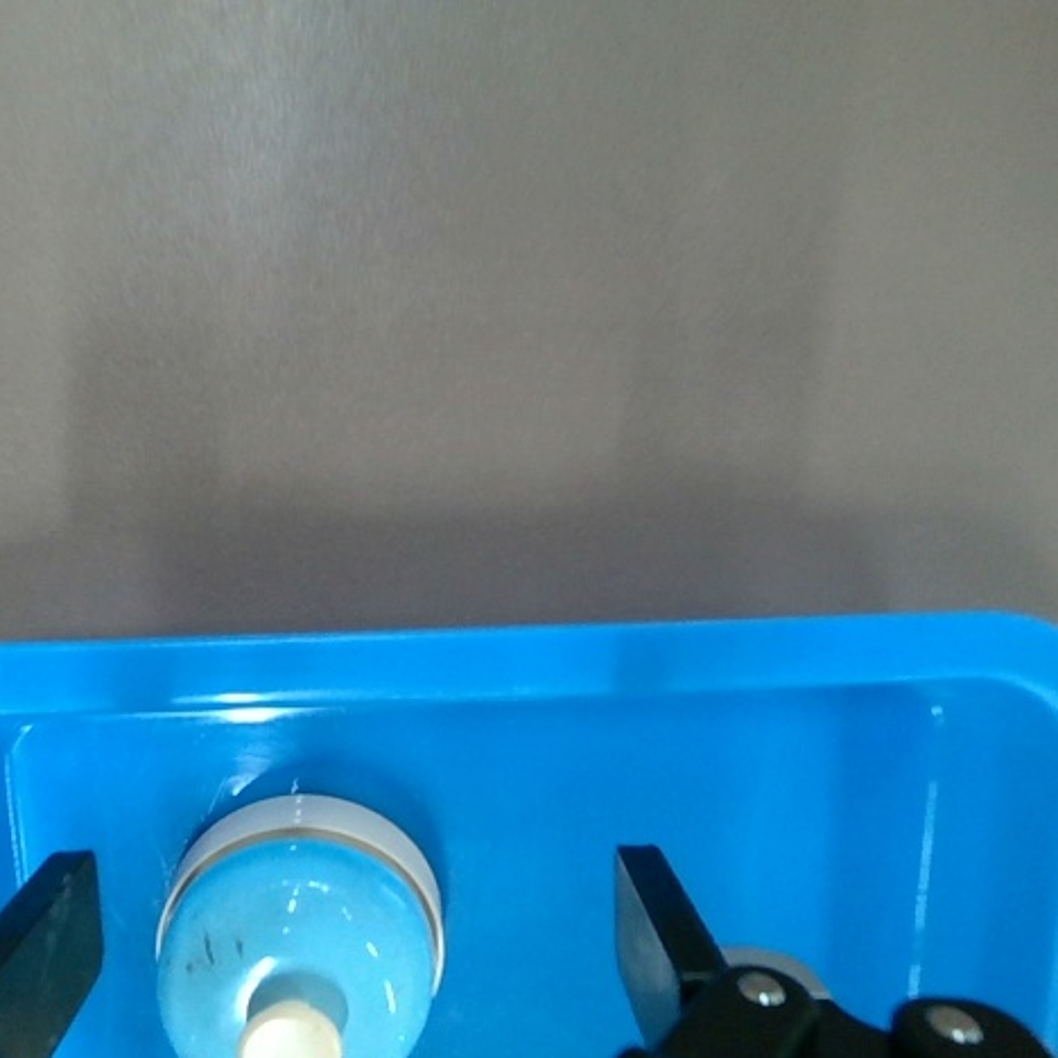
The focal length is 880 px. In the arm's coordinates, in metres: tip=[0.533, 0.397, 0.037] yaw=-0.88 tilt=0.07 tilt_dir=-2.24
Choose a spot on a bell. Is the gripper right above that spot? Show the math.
Bell: pixel (295, 937)
Where the gripper would land: (362, 775)
Gap right in the image ≈ -0.012 m
Gap up in the image ≈ -0.017 m
Image right, in the arm's axes = (cos(yaw), sin(yaw)) = (cos(-0.88), sin(-0.88)) = (0.637, -0.771)
Image up, in the arm's axes = (-sin(yaw), cos(yaw)) = (0.771, 0.637)
Move = gap right × image right + gap up × image up = -0.012 × (0.637, -0.771) + (-0.017) × (0.771, 0.637) = (-0.021, -0.002) m
Goal = tip + move = (0.533, 0.397) + (-0.021, -0.002) = (0.512, 0.395) m
Length of the move = √((-0.021)² + (-0.002)²) = 0.021 m
Lined up (within 0.02 m)? 0.021 ≥ 0.02, so no
